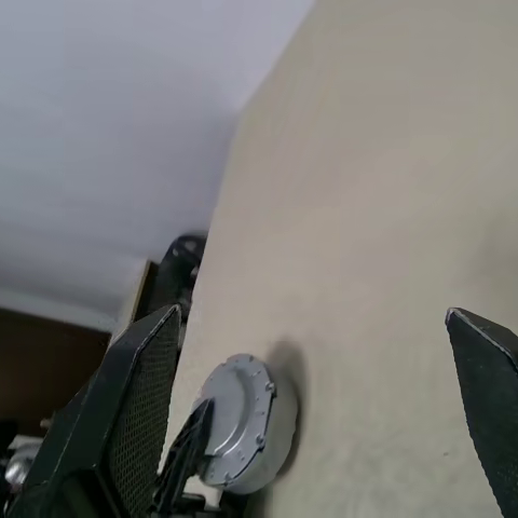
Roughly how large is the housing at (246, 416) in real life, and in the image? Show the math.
Physical size ~ 8.3 cm
Edges: (212, 485), (270, 370)
Size in the image = sqrt((270 - 212)**2 + (485 - 370)**2) = 129 px
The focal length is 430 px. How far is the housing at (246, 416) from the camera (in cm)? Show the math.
Depth = focal length * physical size / size in the image = 430 * 8.3 / 129 = 27.7 cm
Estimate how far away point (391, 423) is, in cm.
20.7
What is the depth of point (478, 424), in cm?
8.6
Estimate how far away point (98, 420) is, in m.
0.064
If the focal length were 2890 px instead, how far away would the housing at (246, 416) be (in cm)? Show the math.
Depth = focal length * physical size / size in the image = 2890 * 8.3 / 129 = 185.9 cm
